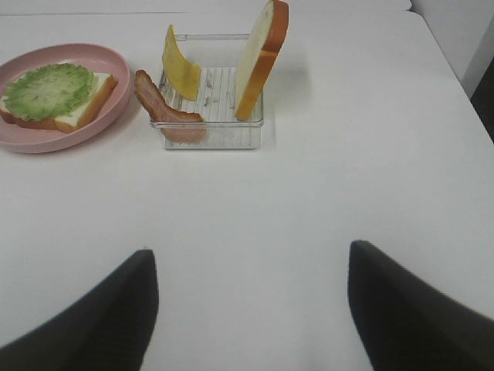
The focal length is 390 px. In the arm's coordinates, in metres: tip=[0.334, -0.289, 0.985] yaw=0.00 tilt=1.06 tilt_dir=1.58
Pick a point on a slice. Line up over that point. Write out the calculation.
Slice: at (268, 34)
Spot straight below the gripper: below the picture
Gap right in the picture ≈ 0.027 m
Gap up in the picture ≈ 0.313 m
Picture right, in the arm's axes = (cos(yaw), sin(yaw)) = (cos(0.00), sin(0.00)) = (1.000, 0.000)
Picture up, in the arm's axes = (-sin(yaw), cos(yaw)) = (0.000, 1.000)
Move = gap right · picture right + gap up · picture up = 0.027 · (1.000, 0.000) + 0.313 · (0.000, 1.000) = (0.027, 0.313) m
Target = tip + move = (0.334, -0.289) + (0.027, 0.313) = (0.361, 0.024) m
Distance to move = √(0.027² + 0.313²) = 0.314 m
Already lined up (within 0.02 m)? 0.314 ≥ 0.02, so no
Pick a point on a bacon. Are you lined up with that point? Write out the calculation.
Bacon: at (148, 94)
Spot straight below the gripper: below the picture
Gap right in the picture ≈ -0.106 m
Gap up in the picture ≈ 0.292 m
Picture right, in the arm's axes = (cos(yaw), sin(yaw)) = (cos(0.00), sin(0.00)) = (1.000, 0.000)
Picture up, in the arm's axes = (-sin(yaw), cos(yaw)) = (0.000, 1.000)
Move = gap right · picture right + gap up · picture up = -0.106 · (1.000, 0.000) + 0.292 · (0.000, 1.000) = (-0.106, 0.292) m
Target = tip + move = (0.334, -0.289) + (-0.106, 0.292) = (0.228, 0.003) m
Distance to move = √((-0.106)² + 0.292²) = 0.311 m
Lined up (within 0.02 m)? 0.311 ≥ 0.02, so no
